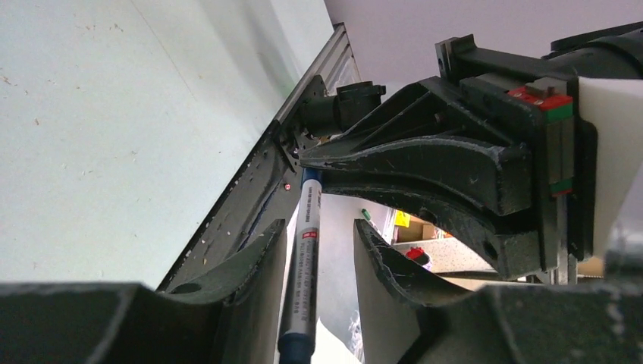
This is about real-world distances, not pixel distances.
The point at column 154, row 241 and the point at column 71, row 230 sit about 6.9 centimetres from each other.
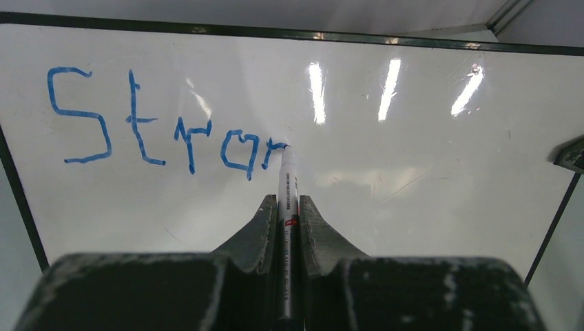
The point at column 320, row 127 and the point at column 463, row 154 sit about 11.5 centimetres from each other.
